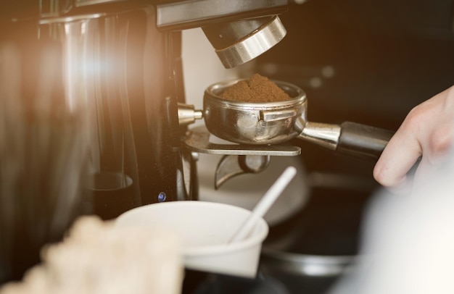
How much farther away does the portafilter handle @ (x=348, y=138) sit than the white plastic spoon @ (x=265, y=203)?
12.4 cm

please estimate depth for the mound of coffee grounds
62.2 cm

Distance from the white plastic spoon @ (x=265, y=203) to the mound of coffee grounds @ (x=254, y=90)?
12.3 cm

